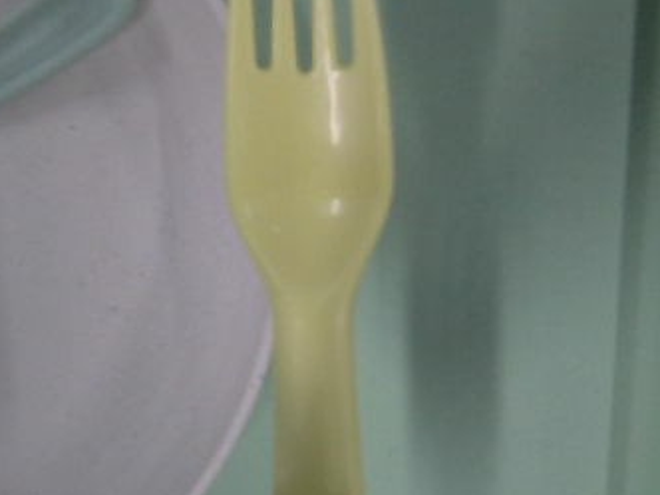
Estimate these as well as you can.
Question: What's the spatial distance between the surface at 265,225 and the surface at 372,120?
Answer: 2.7 centimeters.

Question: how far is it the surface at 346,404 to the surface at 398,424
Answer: 8.4 centimeters.

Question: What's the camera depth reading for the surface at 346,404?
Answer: 15.9 centimeters.

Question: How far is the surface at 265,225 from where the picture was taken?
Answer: 16.0 centimeters.

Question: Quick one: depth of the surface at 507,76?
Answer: 22.5 centimeters.

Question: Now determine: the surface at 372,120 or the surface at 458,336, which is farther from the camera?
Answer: The surface at 458,336.

